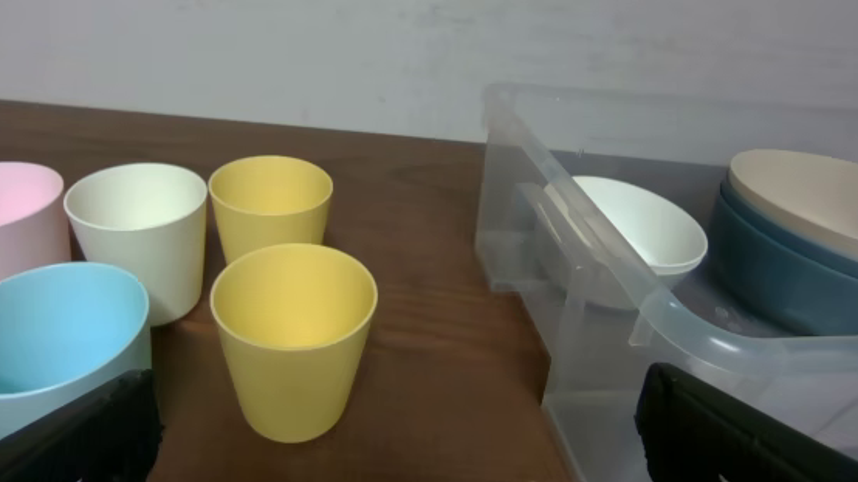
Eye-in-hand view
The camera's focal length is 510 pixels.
From the end effector fingertips to the pale white cup at 135,205 it is two hundred eighty-five millimetres.
The left/right gap between the gripper fingers and the blue bowl at 810,298 measures two hundred eighty-six millimetres to the right.
Measured left/right from the fingertips, the yellow cup at 295,296 sits fifty-one millimetres to the left.
To bring the tool in line with the container at 655,141, nudge it right.
